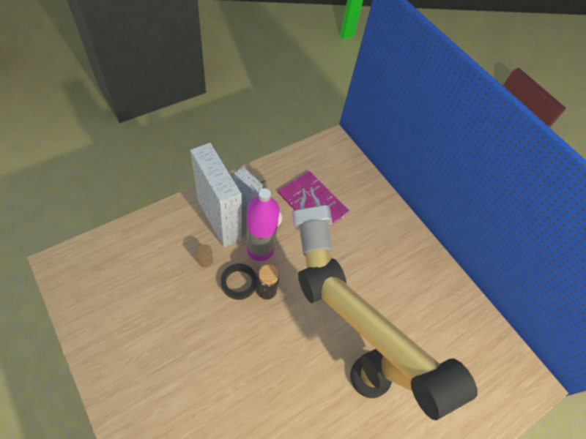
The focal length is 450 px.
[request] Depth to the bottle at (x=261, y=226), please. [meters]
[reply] 1.19
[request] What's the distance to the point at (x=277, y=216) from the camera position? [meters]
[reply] 1.19
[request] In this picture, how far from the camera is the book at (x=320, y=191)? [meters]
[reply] 1.52
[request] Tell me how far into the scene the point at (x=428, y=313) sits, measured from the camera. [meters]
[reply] 1.34
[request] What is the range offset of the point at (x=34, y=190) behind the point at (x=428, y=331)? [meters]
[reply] 1.08
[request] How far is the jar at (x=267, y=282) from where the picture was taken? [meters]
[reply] 1.21
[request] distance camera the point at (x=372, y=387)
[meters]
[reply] 1.18
